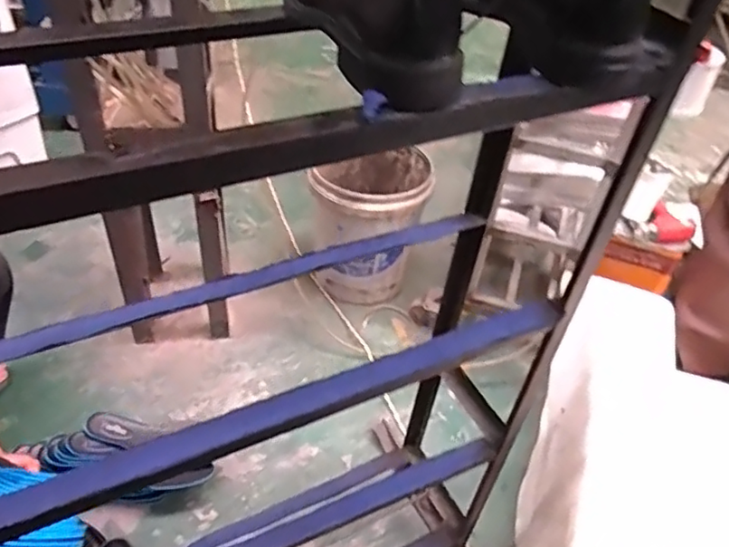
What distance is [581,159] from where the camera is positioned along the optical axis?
120.9 cm

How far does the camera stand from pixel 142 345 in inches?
58.17

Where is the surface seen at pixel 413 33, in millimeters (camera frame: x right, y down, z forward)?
(31, -149, 378)

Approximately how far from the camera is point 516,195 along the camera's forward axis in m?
1.427

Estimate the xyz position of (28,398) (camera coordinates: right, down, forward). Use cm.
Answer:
(-74.6, 27.6, 135.3)

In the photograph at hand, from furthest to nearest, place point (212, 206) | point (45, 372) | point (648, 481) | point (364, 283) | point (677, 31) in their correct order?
point (364, 283), point (45, 372), point (212, 206), point (648, 481), point (677, 31)

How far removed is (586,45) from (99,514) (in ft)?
3.896

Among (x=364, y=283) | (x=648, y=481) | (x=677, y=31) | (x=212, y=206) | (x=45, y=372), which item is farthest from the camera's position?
(x=364, y=283)

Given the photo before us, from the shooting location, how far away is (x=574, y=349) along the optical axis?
120.9 centimetres

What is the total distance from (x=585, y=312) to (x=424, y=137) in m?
0.926

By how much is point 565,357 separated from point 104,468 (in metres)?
0.956

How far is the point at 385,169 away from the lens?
1.672 m

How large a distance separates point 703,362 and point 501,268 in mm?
555

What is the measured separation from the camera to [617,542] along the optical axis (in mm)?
880

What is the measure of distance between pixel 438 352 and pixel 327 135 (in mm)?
329

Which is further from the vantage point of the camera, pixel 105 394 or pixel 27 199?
pixel 105 394

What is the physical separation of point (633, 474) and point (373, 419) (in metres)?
0.570

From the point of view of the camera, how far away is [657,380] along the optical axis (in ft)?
3.820

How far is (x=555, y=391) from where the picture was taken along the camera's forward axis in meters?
1.242

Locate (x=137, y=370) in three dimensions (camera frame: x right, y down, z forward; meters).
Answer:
(-0.540, 0.231, 1.446)

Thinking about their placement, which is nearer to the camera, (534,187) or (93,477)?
(93,477)

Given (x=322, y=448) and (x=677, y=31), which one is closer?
(x=677, y=31)

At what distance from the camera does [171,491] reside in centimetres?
121.2
